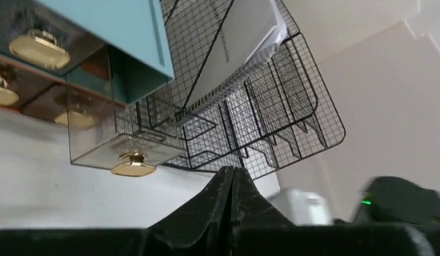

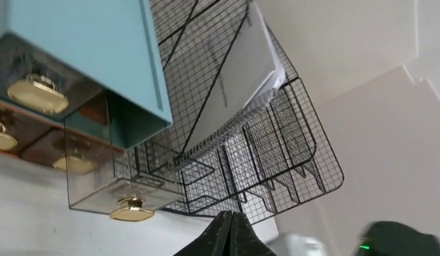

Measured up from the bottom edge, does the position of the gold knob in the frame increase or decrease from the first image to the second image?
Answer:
decrease
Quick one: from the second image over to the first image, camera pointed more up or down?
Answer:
down
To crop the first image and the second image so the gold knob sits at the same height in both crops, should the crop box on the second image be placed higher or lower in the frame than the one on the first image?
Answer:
lower
